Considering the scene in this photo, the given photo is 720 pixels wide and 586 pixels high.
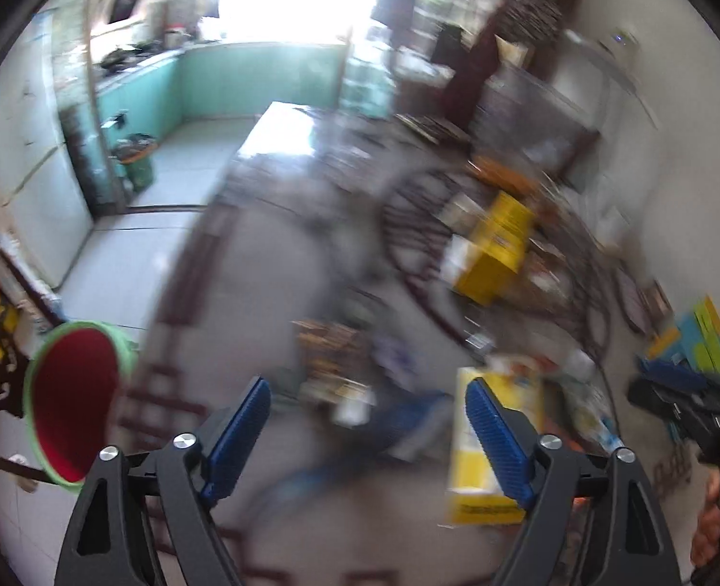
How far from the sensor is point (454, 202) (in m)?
0.446

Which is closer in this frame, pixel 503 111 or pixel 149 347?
pixel 149 347

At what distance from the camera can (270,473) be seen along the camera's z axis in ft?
0.606

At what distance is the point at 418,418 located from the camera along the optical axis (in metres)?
0.232

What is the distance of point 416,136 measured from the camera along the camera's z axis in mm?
592

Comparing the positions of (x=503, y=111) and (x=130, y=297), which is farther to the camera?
(x=130, y=297)

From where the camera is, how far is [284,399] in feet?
0.731

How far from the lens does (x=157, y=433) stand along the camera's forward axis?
17.9cm

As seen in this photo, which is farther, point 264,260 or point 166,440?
point 264,260

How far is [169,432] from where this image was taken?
183 mm

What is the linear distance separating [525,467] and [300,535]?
0.187 meters

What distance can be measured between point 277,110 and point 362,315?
0.567 meters

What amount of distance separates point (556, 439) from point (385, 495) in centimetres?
17.3

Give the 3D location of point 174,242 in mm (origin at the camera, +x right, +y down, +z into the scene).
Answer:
(-914, -254, 1229)

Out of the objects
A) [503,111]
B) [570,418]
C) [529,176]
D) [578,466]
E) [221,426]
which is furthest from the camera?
[529,176]

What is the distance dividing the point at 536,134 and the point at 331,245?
0.487 m

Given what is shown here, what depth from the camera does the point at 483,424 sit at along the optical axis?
0.090 metres

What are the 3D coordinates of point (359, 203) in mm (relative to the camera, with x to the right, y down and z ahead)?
(-1, -123, 392)

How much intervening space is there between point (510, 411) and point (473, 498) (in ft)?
0.432

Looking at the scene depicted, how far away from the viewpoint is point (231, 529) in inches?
5.86

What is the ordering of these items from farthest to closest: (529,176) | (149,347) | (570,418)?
(529,176), (570,418), (149,347)

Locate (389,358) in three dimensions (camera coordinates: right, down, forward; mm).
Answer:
(27, 59, 262)

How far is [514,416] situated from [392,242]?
295mm
